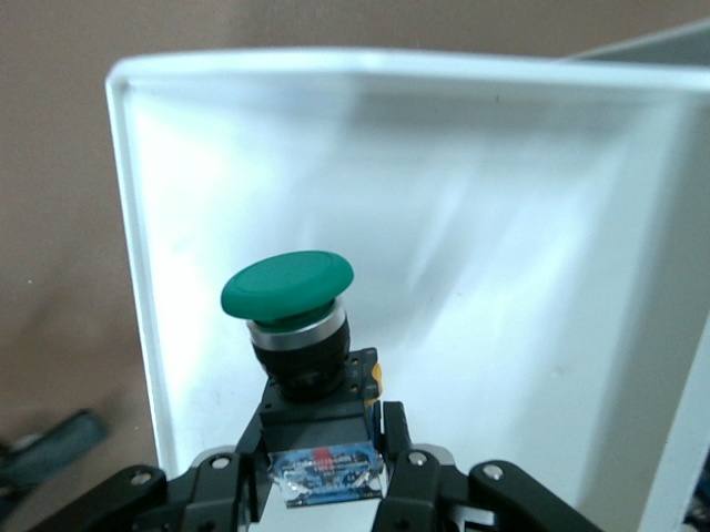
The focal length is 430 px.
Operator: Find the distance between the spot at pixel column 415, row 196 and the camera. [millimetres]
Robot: 236 mm
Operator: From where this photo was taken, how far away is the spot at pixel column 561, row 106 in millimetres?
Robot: 220 mm
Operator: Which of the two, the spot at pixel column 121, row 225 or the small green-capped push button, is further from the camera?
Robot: the spot at pixel column 121, row 225
